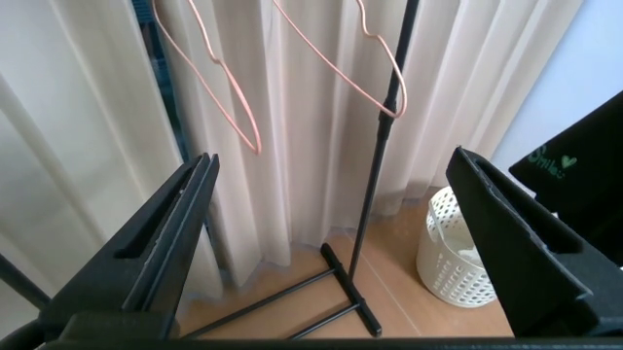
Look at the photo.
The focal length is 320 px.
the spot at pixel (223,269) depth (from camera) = 114.0 centimetres
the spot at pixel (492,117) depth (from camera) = 138.8 centimetres
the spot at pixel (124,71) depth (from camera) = 57.6 centimetres
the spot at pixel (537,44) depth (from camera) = 116.0 centimetres
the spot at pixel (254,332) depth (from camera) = 111.2 centimetres
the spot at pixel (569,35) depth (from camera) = 115.3 centimetres
